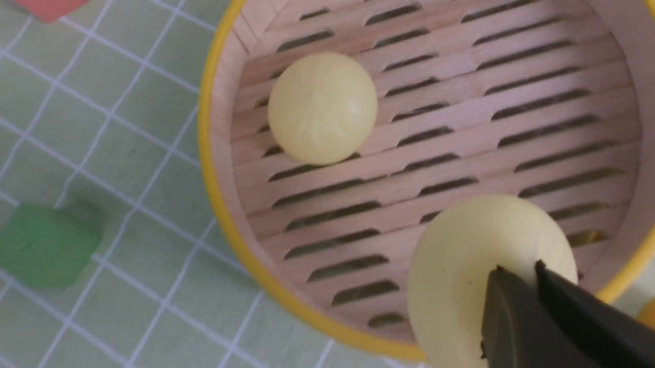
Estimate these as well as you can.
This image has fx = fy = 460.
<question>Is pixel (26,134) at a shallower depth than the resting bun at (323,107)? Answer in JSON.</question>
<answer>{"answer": false}</answer>
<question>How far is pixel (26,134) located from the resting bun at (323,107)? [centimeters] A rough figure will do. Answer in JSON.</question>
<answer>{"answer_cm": 22}</answer>
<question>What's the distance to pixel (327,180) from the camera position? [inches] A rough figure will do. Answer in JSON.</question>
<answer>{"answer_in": 10}</answer>
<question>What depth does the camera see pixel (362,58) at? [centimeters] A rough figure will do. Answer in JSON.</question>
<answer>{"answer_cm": 26}</answer>
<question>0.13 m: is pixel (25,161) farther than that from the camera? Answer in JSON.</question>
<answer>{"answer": true}</answer>
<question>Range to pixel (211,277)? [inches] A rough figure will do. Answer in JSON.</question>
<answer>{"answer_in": 11}</answer>
